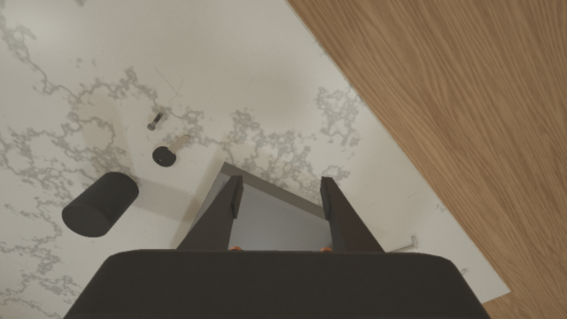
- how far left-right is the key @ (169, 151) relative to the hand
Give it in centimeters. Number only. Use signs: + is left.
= +11.2
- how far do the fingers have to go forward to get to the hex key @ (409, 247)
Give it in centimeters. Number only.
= 7.5
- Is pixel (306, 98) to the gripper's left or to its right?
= right
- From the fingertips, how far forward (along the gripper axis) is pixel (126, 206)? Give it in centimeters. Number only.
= 5.5
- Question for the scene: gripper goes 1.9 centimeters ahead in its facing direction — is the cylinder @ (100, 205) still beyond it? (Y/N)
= Y
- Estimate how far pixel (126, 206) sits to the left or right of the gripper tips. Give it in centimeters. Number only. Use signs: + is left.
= +15.8
